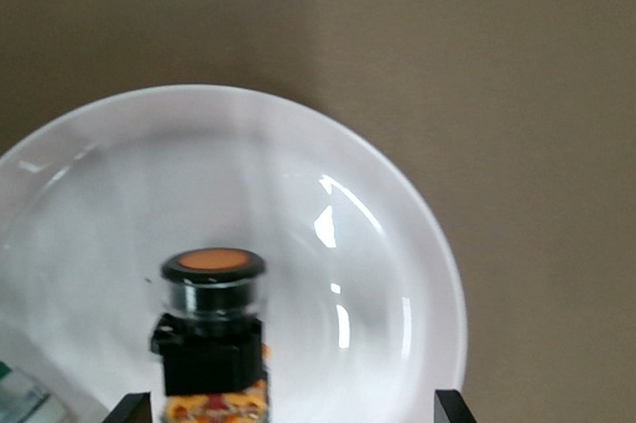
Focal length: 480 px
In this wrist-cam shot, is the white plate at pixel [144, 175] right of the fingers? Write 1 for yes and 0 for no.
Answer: 0
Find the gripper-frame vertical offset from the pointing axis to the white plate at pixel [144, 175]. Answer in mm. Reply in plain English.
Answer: The TCP, moving up or down in the end effector's frame to center on the white plate at pixel [144, 175], needs to go 77mm up.
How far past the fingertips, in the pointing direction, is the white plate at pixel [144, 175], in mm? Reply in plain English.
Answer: The along-axis distance from the fingertips to the white plate at pixel [144, 175] works out to 15mm.
